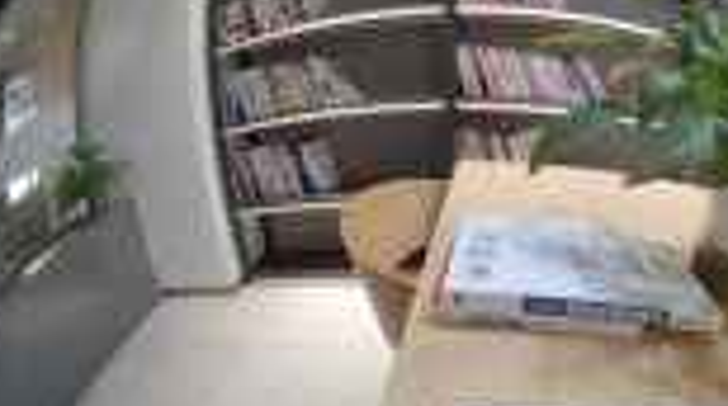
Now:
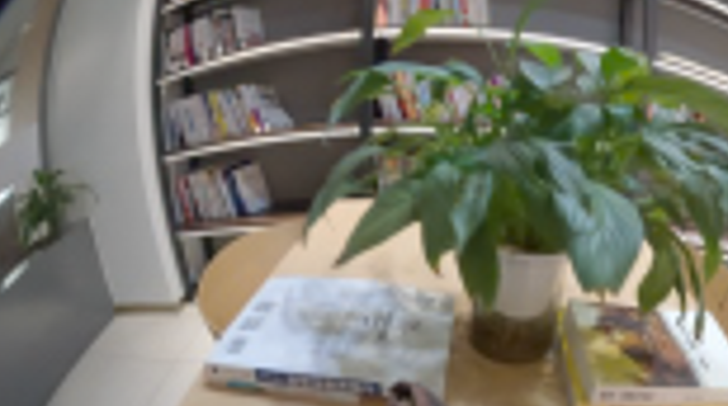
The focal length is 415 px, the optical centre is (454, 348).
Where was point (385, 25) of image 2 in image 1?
[465, 2]
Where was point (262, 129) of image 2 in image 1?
[334, 102]
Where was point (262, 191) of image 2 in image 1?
[329, 168]
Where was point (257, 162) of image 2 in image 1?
[323, 139]
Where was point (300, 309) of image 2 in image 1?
[531, 241]
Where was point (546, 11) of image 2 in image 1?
[616, 0]
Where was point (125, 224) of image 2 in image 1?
[176, 201]
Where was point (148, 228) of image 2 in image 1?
[204, 205]
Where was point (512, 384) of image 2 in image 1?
out of view
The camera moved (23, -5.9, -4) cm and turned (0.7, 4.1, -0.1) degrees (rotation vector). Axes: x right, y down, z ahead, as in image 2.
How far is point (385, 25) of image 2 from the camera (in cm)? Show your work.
In image 1: (465, 2)
Lens distortion: too large to triangulate
Depth by eye ≈ 120.8 cm
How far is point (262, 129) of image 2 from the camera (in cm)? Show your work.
In image 1: (334, 102)
Lens distortion: too large to triangulate
Depth by eye ≈ 145.6 cm
